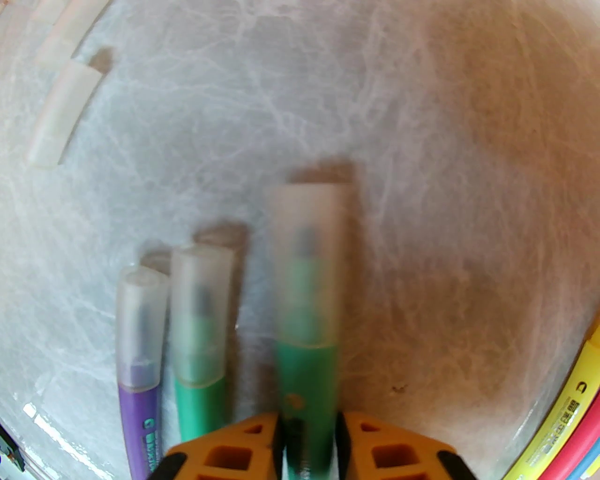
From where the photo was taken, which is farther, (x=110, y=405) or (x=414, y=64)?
(x=110, y=405)

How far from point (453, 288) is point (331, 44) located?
73 mm

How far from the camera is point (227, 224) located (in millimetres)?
79

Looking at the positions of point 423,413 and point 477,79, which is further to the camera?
point 423,413

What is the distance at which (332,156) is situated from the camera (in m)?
0.074

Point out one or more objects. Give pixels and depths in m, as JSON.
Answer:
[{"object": "green marker", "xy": [307, 375], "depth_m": 0.074}, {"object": "purple marker", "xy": [140, 412], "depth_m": 0.085}, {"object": "frosted cap", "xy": [310, 262], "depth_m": 0.073}]

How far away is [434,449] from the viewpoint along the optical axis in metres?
0.063

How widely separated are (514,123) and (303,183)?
64 mm

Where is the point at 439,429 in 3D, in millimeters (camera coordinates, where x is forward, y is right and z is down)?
(89, 48, 60)

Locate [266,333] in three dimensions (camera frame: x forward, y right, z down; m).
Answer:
(0.085, -0.010, 0.021)

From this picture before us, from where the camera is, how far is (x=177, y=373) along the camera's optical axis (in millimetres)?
79

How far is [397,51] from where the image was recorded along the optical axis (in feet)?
0.218

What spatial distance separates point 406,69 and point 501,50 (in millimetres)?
36

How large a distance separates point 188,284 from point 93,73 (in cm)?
8.0

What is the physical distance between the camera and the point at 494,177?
0.072 m

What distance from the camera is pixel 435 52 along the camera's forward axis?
0.065 m

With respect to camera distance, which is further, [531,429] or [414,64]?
[531,429]

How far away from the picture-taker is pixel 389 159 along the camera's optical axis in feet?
0.240
